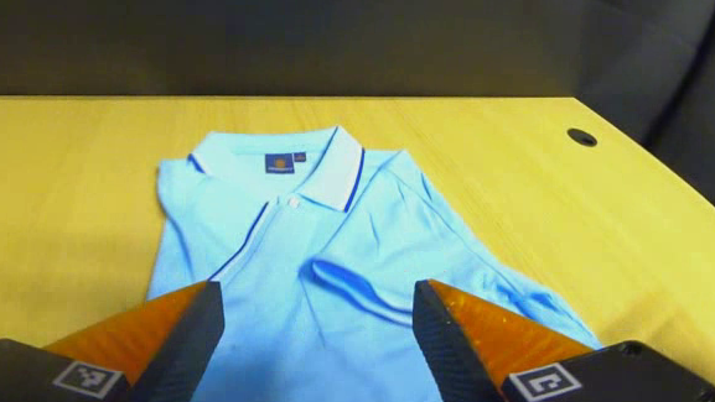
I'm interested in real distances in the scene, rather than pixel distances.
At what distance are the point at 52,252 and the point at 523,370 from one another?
308mm

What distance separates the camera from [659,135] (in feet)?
2.39

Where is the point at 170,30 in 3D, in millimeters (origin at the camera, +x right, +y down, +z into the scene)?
(-183, -182, 320)

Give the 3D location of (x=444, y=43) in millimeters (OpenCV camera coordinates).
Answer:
(111, -213, 441)

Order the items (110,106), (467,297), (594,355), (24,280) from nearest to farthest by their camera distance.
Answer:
(594,355) → (467,297) → (24,280) → (110,106)

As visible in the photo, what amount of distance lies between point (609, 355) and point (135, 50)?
438 millimetres

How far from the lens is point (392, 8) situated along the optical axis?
37.1cm

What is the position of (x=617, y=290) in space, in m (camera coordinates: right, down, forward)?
(0.237, 0.109, 0.303)

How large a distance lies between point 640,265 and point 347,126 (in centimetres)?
37.2

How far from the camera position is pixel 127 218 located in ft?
0.94

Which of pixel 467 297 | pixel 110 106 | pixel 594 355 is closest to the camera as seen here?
pixel 594 355

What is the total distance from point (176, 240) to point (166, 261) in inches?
0.96

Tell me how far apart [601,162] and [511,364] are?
487mm

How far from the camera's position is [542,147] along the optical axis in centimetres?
47.4

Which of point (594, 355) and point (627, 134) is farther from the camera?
point (627, 134)

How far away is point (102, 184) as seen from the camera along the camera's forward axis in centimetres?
29.9

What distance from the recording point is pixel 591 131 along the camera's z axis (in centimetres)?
54.2

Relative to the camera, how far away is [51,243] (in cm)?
24.3

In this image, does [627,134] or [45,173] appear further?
[627,134]

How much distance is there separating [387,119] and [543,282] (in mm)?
281

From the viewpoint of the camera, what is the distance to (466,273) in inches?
12.16

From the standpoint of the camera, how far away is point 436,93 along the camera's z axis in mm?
522

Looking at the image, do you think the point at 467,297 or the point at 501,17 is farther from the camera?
the point at 501,17
